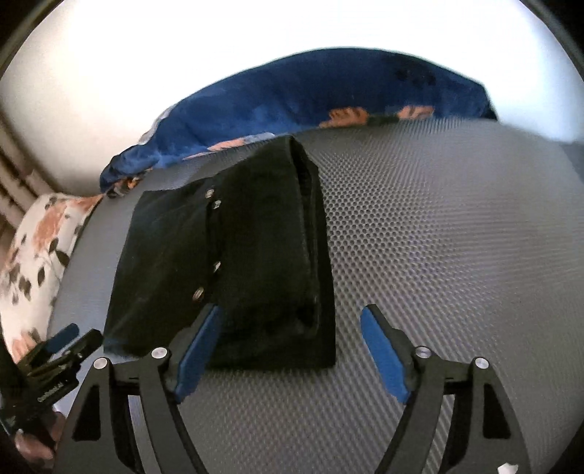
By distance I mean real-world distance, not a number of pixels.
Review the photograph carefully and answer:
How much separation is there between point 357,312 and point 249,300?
0.08 m

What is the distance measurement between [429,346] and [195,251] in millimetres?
206

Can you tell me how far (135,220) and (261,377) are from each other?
0.811 feet

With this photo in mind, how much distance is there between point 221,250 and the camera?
0.18 meters

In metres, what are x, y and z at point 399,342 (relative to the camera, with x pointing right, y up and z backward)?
(0.044, -0.038, -0.078)

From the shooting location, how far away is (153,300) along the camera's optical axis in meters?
0.18

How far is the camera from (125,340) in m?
0.16

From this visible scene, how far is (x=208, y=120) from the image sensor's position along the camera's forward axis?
28.0 cm

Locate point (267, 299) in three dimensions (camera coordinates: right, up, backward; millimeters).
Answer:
(-13, -30, -127)

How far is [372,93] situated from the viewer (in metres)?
0.23

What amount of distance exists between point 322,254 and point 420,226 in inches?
3.66

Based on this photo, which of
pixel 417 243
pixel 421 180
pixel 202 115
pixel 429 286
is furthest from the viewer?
pixel 202 115

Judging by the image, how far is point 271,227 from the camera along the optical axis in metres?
0.15

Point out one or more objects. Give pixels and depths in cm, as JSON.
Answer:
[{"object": "blanket", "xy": [310, 97], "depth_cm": 24.4}]

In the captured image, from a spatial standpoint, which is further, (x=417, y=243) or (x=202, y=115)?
(x=202, y=115)

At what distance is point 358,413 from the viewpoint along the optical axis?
0.12 meters

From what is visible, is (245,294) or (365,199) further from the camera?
(365,199)

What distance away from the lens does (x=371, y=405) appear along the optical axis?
11.7 cm
